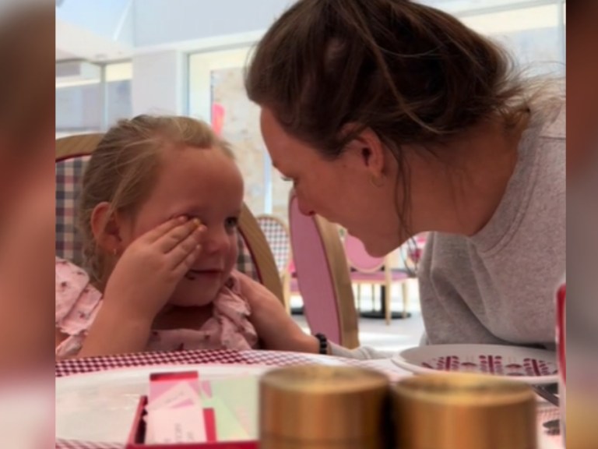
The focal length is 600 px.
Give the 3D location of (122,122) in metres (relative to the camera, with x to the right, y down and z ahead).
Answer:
(-0.21, -0.12, 0.73)

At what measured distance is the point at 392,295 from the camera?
1.56 meters

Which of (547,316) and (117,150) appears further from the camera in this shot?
(117,150)

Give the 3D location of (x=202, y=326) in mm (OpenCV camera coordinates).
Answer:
(-102, 108, 645)

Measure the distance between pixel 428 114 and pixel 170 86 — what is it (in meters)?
0.61

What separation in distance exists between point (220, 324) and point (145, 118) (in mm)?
263

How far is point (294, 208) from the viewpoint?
3.06 ft

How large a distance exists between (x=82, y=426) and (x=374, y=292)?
142 cm

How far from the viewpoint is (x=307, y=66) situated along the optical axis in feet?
1.66

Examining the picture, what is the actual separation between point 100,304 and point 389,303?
2.92 feet

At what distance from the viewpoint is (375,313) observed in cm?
154

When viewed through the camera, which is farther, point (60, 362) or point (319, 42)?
point (319, 42)

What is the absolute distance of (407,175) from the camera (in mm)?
608

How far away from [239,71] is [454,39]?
272 mm

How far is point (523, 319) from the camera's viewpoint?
0.52 meters

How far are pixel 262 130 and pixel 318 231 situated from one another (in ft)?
0.89

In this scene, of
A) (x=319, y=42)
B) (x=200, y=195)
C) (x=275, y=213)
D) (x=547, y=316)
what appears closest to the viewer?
(x=547, y=316)

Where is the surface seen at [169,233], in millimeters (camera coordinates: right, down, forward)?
(-126, 9, 591)

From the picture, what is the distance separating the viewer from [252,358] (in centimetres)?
41

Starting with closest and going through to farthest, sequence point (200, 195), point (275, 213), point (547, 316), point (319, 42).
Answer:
point (547, 316) → point (319, 42) → point (200, 195) → point (275, 213)

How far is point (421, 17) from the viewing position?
19.7 inches

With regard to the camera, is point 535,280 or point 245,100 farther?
point 245,100

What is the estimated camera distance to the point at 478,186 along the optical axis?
2.08ft
